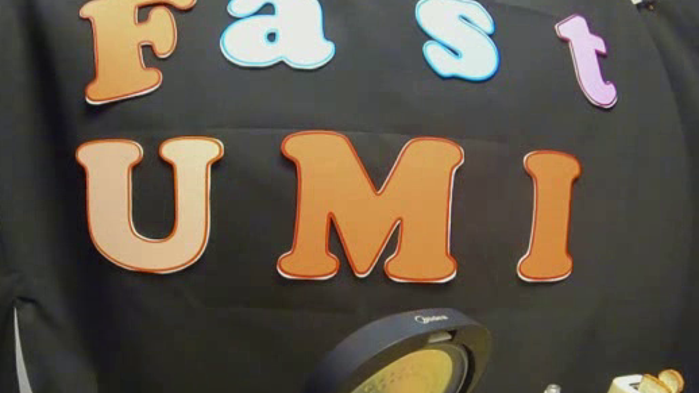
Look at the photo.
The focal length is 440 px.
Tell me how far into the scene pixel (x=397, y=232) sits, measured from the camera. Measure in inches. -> 35.1
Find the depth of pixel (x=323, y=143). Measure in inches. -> 34.3
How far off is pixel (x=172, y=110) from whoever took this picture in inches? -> 33.2
